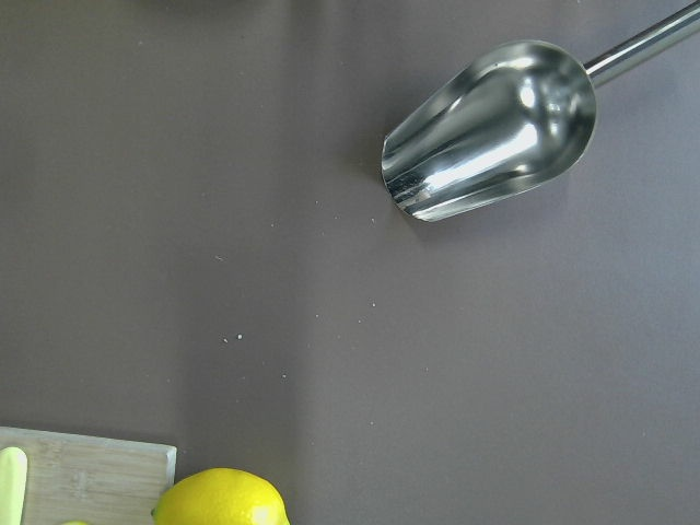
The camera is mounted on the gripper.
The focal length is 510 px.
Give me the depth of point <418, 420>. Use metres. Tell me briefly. In camera coordinates, point <418, 420> has a depth of 0.373 metres.
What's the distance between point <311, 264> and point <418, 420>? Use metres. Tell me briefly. The 3D distance between point <311, 264> and point <418, 420> comes to 0.140 metres.
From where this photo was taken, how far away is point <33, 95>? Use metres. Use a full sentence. As far as I can tell, point <33, 95> is 0.385 metres from the camera.
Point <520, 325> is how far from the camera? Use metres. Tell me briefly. In camera coordinates, point <520, 325> has a depth of 0.373 metres.
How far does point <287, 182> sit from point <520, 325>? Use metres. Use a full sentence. Measured in 3D, the distance from point <520, 325> to point <287, 182> is 0.203 metres.
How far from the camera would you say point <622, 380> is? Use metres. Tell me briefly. From the lens, point <622, 380> is about 0.371 metres away.
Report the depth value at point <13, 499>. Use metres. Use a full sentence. In this image, the depth of point <13, 499> is roughly 0.352 metres.
